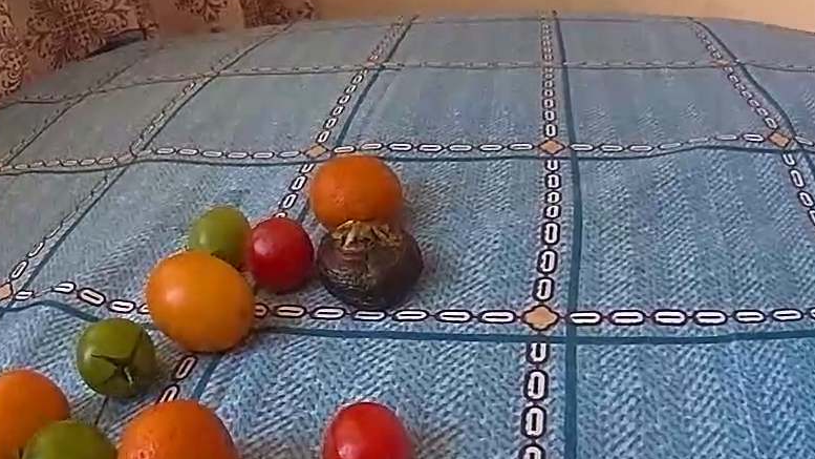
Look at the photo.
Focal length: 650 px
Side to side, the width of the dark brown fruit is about 3.9 centimetres.
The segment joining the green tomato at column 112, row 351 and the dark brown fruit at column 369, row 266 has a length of 9.8 centimetres.
